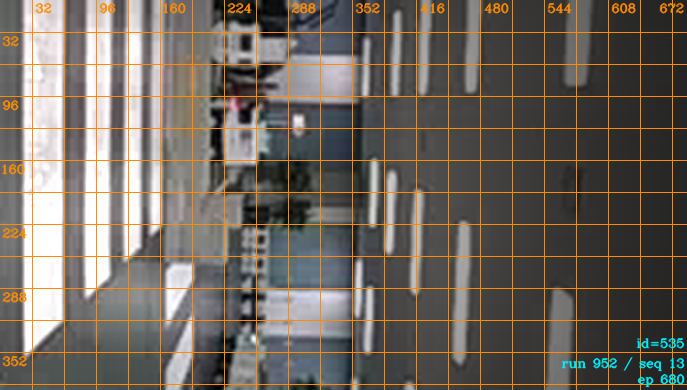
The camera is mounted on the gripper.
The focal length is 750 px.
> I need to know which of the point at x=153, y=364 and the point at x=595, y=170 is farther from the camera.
The point at x=153, y=364.
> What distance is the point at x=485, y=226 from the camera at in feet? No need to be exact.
20 feet.
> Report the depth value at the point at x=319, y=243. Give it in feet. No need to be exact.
47 feet.
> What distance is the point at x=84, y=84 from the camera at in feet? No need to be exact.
13 feet.
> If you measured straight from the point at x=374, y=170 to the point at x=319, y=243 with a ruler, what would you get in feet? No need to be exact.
7 feet.
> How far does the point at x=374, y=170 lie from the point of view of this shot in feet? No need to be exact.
42 feet.
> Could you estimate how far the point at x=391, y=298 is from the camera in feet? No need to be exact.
35 feet.
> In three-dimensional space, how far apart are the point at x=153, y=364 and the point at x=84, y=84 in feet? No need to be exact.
10 feet.
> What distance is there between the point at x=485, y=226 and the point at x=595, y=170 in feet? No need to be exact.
7 feet.
